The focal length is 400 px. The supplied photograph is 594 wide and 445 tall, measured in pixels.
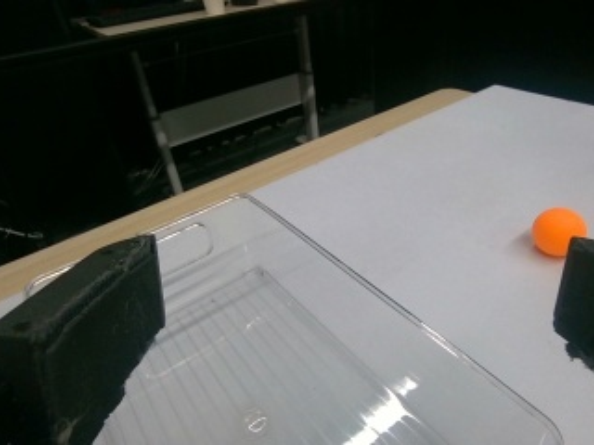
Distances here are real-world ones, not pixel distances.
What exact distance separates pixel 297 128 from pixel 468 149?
76.61 inches

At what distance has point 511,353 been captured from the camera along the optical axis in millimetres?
265

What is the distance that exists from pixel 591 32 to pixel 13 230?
5.397 ft

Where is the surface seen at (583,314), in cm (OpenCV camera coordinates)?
(5.2, 1.7, 6.9)

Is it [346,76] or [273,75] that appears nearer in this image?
[273,75]

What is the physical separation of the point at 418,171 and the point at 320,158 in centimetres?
15.3

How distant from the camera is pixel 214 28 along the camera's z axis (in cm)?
109.2

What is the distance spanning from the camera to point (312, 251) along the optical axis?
26.5 centimetres

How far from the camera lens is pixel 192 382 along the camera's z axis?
11.03 inches

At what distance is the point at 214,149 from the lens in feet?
7.526

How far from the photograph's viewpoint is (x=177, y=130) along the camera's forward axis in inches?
68.75

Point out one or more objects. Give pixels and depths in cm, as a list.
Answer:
- tray [301,369]: 27.6 cm
- orange ball [557,228]: 31.0 cm

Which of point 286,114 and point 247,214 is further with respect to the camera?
point 286,114

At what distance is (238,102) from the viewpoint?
1.837m

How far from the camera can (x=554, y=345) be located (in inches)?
10.41

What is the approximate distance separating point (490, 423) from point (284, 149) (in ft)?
6.602

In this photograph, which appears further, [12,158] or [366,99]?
[366,99]

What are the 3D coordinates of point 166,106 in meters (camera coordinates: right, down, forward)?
(-0.533, -0.475, 1.686)
